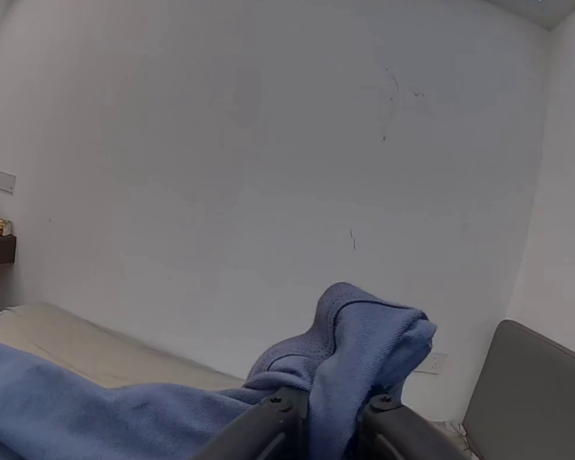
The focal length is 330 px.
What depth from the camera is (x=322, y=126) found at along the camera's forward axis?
1198mm

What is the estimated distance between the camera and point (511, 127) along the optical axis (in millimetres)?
1088

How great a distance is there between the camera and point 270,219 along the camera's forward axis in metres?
1.222

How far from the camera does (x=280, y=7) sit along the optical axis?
4.018ft

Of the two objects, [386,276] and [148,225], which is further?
[148,225]

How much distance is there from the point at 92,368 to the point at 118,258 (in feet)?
1.553

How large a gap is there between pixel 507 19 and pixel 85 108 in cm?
196.0

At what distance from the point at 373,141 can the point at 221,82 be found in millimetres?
649

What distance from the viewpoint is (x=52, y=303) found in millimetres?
1365

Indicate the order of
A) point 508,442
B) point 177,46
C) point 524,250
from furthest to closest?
point 177,46 > point 524,250 > point 508,442

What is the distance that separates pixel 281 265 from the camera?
1216 mm

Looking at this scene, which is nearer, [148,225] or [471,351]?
[471,351]

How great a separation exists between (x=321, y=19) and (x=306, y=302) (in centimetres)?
113.1

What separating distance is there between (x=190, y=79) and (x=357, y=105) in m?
0.689

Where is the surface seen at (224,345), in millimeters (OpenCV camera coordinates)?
(-253, 444, 1243)

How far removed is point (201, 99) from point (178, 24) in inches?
16.87

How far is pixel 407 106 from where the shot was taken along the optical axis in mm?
1151

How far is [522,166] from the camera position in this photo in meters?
1.083

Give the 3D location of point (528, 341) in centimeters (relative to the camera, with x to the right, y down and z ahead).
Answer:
(76.9, 36.1, 84.3)

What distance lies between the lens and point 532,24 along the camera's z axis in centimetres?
105.5

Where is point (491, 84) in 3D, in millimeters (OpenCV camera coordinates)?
(800, -606, 1099)

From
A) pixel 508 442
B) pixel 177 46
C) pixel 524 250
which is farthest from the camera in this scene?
pixel 177 46

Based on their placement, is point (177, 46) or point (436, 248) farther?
point (177, 46)
